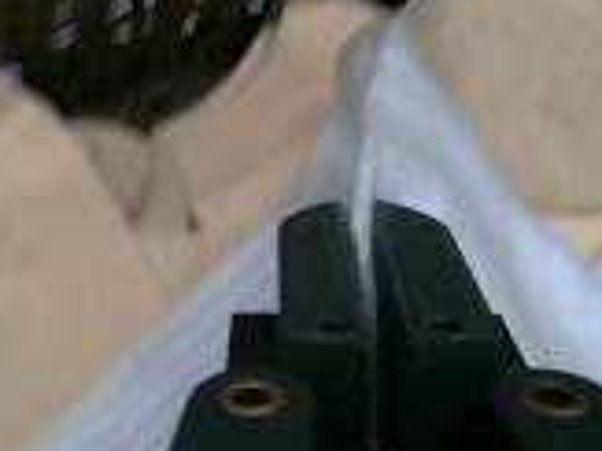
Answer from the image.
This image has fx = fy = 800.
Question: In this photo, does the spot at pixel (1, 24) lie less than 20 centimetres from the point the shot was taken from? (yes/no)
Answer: Yes

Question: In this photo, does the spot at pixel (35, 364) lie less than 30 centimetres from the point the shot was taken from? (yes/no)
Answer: Yes

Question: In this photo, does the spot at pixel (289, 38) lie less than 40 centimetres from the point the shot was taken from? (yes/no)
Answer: Yes

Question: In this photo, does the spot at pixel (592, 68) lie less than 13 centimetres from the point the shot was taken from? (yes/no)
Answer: No

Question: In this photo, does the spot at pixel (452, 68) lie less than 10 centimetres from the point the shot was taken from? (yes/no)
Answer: No

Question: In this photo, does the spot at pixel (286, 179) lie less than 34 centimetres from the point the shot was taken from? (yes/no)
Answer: Yes

